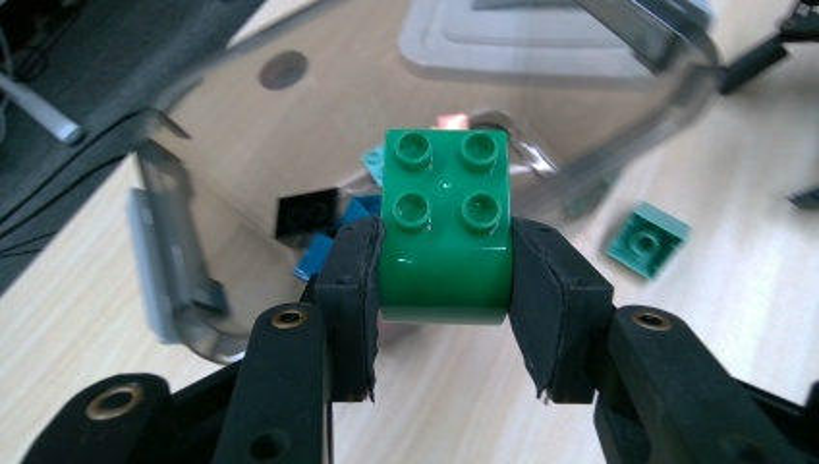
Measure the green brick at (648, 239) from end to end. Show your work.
Actual span ≈ 3.9 cm
Opposite edges: (628, 268), (667, 215)
Apparent span = √((667 − 628)² + (268 − 215)²) = 66 px
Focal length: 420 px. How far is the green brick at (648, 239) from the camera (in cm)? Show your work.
Depth = focal length × actual span ÷ apparent span = 420 × 3.9 ÷ 66 = 24.8 cm
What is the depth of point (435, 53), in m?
0.355
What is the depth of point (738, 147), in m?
0.281
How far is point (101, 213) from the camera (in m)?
0.364
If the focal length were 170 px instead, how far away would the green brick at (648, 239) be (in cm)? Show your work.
Depth = focal length × actual span ÷ apparent span = 170 × 3.9 ÷ 66 = 10.0 cm
